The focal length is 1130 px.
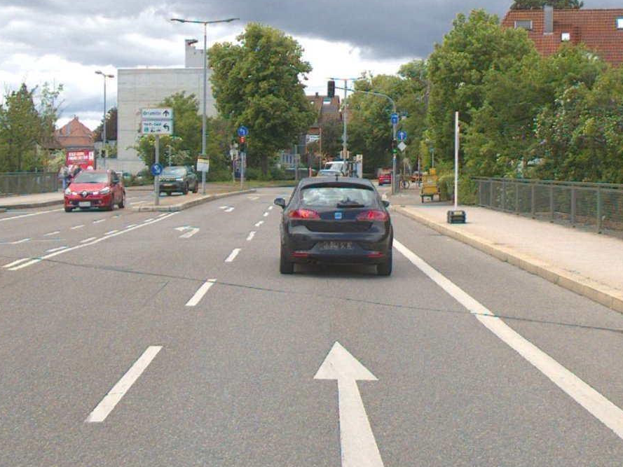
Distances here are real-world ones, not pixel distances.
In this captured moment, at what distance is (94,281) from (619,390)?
891 cm

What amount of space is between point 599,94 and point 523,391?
3283 centimetres

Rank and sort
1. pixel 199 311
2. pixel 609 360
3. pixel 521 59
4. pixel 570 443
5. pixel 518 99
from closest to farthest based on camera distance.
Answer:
pixel 570 443 < pixel 609 360 < pixel 199 311 < pixel 518 99 < pixel 521 59

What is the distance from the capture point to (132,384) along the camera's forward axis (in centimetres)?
820

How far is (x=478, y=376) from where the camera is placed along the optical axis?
28.8ft

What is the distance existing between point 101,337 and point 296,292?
423 centimetres

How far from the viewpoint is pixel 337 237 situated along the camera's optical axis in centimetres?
1619

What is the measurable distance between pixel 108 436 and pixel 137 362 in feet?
8.35

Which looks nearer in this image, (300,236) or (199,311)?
(199,311)

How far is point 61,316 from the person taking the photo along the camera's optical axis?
1188cm

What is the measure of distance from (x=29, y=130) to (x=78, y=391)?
65459 millimetres

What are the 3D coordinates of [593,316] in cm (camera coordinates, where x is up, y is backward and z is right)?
(-88, -1240, 311)

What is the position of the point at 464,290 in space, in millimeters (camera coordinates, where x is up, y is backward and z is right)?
(-727, -14946, 2035)

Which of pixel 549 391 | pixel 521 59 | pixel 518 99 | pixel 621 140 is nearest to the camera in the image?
pixel 549 391

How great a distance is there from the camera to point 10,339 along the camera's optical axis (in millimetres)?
10311

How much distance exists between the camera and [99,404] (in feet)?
24.8

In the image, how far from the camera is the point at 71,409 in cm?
735

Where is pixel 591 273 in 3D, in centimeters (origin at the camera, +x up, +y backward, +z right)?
(-54, -1608, 401)

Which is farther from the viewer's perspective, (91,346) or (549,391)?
(91,346)

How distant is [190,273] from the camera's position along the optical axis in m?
16.6

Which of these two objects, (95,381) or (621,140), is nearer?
(95,381)

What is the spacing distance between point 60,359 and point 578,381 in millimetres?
4099

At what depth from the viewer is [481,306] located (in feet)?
43.6
